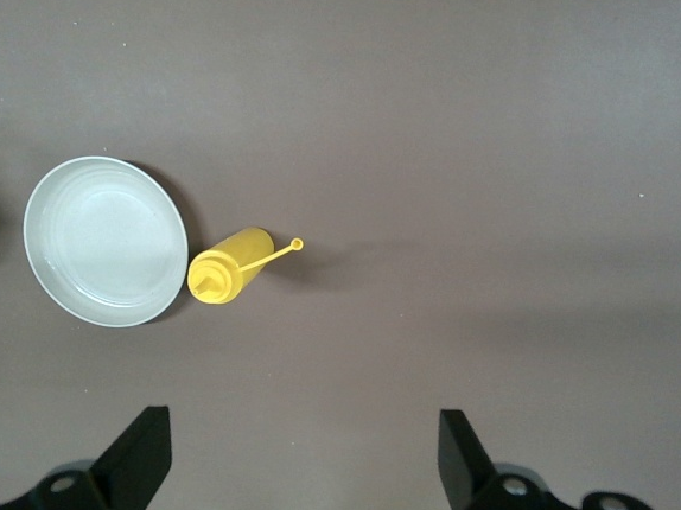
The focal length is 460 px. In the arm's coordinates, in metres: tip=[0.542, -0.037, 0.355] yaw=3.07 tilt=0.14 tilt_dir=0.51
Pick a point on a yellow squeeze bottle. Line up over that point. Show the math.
Yellow squeeze bottle: pixel (228, 267)
Where the gripper would land: (362, 245)
Error right in the picture: about -0.106 m
Error up in the picture: about 0.004 m
Picture right, in the arm's axes = (cos(yaw), sin(yaw)) = (cos(3.07), sin(3.07)) = (-0.997, 0.072)
Picture up, in the arm's axes = (-sin(yaw), cos(yaw)) = (-0.072, -0.997)
Move = error right * picture right + error up * picture up = -0.106 * (-0.997, 0.072) + 0.004 * (-0.072, -0.997) = (0.105, -0.012) m
Target = tip + move = (0.542, -0.037) + (0.105, -0.012) = (0.647, -0.049) m
Distance to move = sqrt(0.105^2 + (-0.012)^2) = 0.106 m
Lined up before the move (within 0.02 m)? 0.106 >= 0.02, so no
